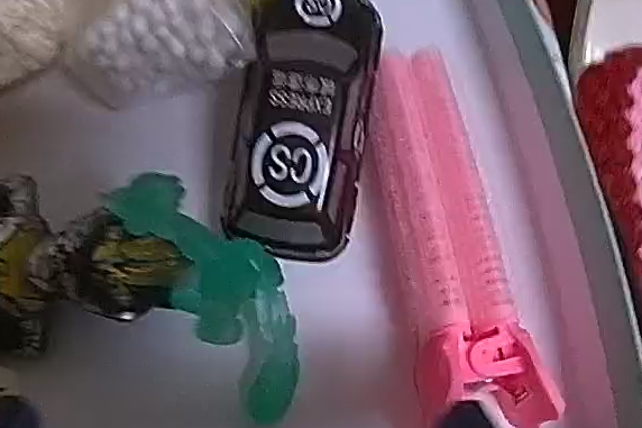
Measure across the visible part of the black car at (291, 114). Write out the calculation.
Physical span ≈ 3.2 cm
Endpoints: (238, 106), (369, 127)
Apparent span = √((369 − 238)² + (127 − 106)²) = 133 px
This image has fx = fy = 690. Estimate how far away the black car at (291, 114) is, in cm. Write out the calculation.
Distance = focal length × physical span / apparent span = 690 × 3.2 / 133 = 16.6 cm
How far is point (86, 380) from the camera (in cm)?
16.7
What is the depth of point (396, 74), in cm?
18.0
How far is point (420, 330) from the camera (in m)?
0.16
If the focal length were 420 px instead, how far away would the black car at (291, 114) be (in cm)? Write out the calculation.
Distance = focal length × physical span / apparent span = 420 × 3.2 / 133 = 10.1 cm
